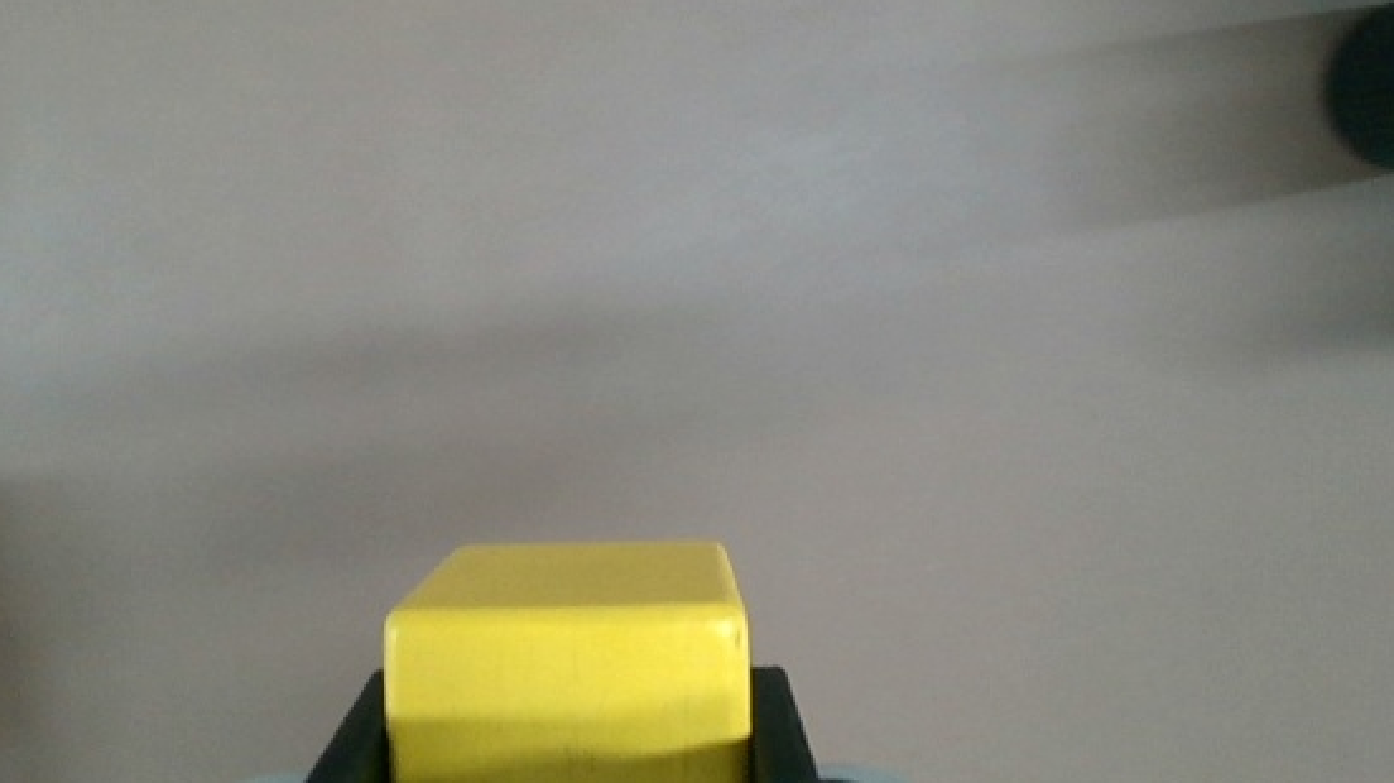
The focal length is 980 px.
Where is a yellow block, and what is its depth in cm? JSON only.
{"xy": [566, 680], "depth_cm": 13.6}
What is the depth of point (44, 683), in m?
0.60
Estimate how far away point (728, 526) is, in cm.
58.3
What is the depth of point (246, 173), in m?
0.56
